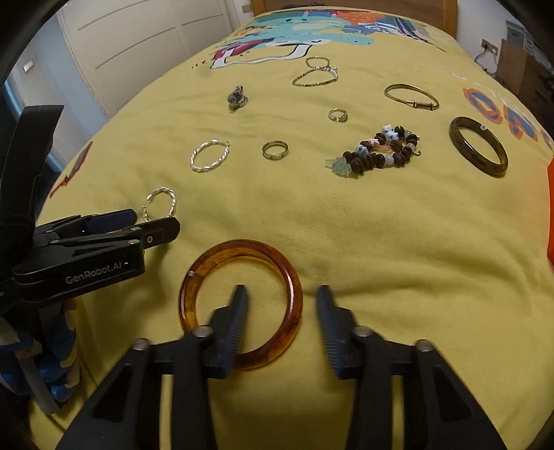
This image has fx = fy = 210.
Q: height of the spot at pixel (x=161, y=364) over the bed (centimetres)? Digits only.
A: 4.0
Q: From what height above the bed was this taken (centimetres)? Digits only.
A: 10.7
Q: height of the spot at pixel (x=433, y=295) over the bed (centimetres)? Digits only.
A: 0.0
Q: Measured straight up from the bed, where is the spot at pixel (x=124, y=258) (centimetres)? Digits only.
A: 3.8
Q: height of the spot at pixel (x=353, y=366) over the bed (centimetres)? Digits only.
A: 2.6
